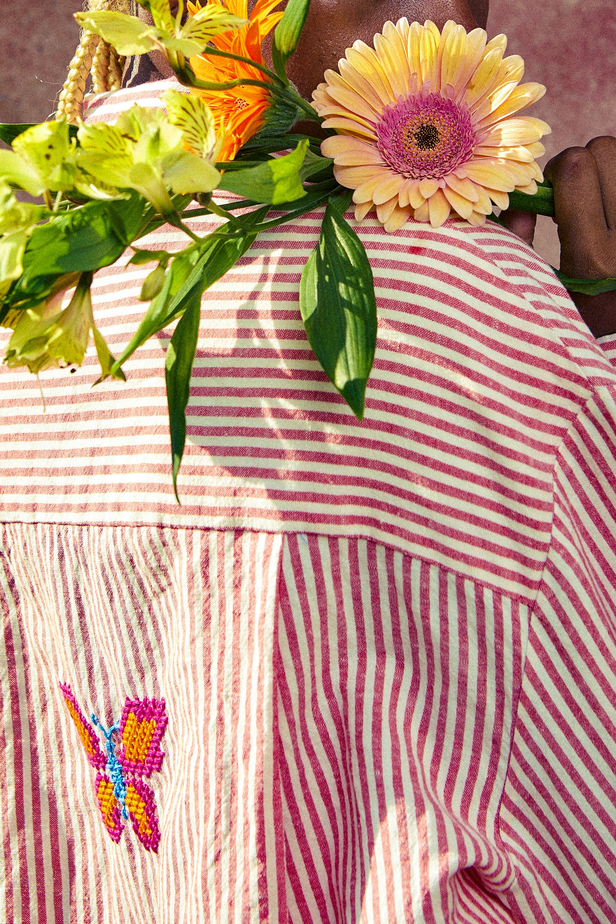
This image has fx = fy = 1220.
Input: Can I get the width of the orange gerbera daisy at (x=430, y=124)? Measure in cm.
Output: Looks like 10.2 centimeters.
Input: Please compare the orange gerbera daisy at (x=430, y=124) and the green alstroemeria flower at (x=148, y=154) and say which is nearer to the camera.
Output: Closer: the green alstroemeria flower
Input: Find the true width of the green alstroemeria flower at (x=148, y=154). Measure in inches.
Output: Somewhere near 2.0 inches.
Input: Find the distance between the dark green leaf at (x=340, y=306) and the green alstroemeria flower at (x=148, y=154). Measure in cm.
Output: Around 12.4 centimeters, point to point.
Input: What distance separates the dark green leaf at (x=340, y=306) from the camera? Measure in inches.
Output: It's about 20.3 inches away.
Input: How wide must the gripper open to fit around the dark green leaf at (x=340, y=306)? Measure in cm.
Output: Around 3.1 centimeters across.
